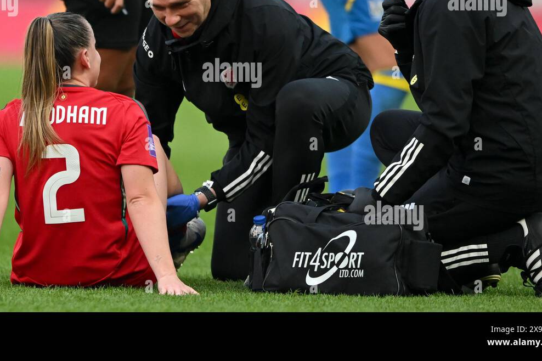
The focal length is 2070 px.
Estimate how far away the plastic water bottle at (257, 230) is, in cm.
775.8
